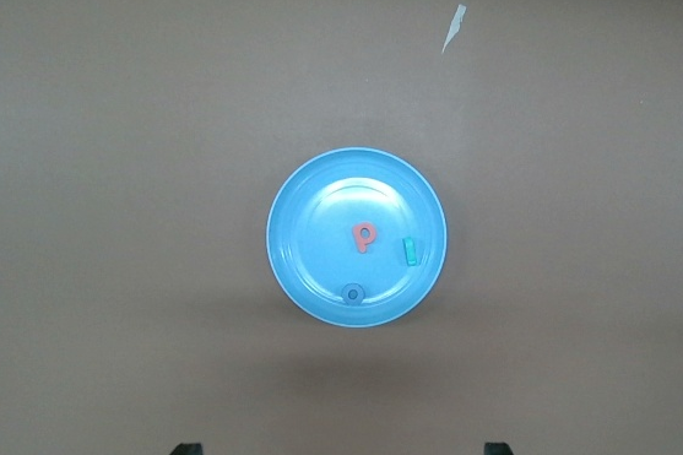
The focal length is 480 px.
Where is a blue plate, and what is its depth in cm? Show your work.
Location: (310, 221)
Edges: (266, 237), (446, 237)
Size in the image = 446 - 266 = 180 px
Real size ≈ 19.9 cm
Depth = focal length · real size / size in the image = 480 · 19.9 / 180 = 53.1 cm
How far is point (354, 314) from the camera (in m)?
0.541
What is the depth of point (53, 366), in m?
0.558
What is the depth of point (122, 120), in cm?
52.2
